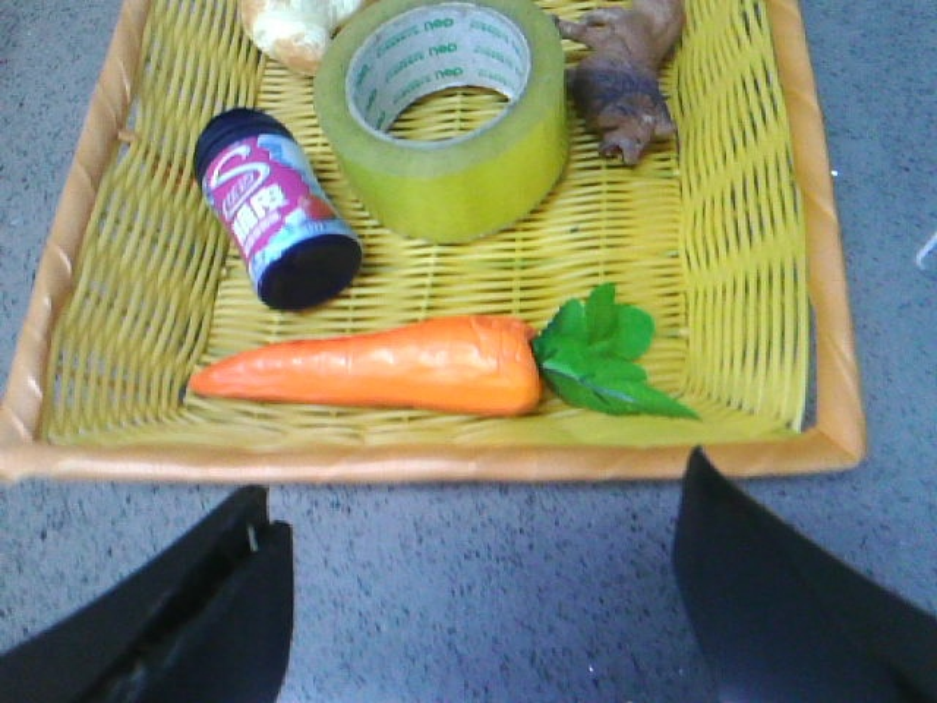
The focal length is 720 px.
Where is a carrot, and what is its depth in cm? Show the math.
Position in the image: (463, 362)
Opposite edges: (247, 350), (536, 368)
Apparent span = sqrt((536 - 247)**2 + (368 - 350)**2) = 290 px
Actual span ~ 11.6 cm
Depth = focal length * actual span / apparent span = 720 * 11.6 / 290 = 28.8 cm
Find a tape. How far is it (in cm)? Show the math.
Position in the image: (457, 189)
Opposite edges: (319, 121), (565, 121)
Apparent span = 565 - 319 = 246 px
Actual span ~ 10.6 cm
Depth = focal length * actual span / apparent span = 720 * 10.6 / 246 = 31.0 cm
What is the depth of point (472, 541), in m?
0.287
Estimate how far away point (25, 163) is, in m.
0.380
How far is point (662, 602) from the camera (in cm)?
27.5
